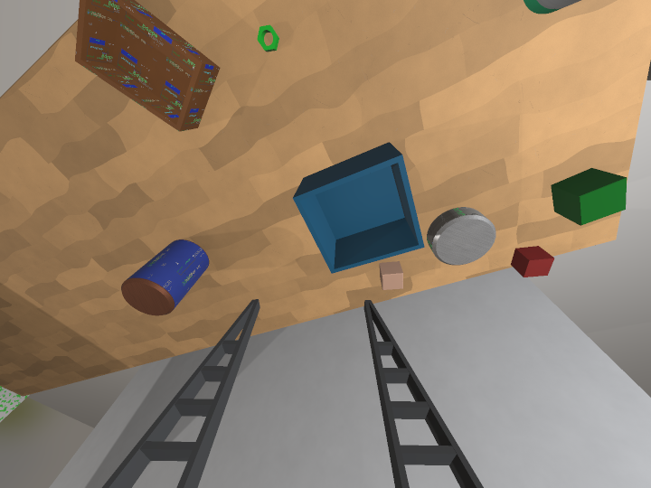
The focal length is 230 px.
Q: I'd like the distance from the camera to the block located at [391, 276].
A: 0.369m
Q: How far into the scene is the bin located at [361, 209], counting from the camera?
A: 0.345m
Q: depth of the can located at [460, 236]
A: 0.322m
Q: I need to know: is point [480, 210] nearer the camera than the tray located at [145, 61] is?
A: no
Q: Is point [41, 245] more than 0.3m from where the picture was taken?
A: yes
Q: Please report the distance between the lens and the nut located at [261, 35].
A: 0.242m
Q: Which is at less depth: point [467, 221] or point [637, 258]?
A: point [467, 221]
Q: How far off is point [390, 268] from whoever took this picture?
A: 0.380m
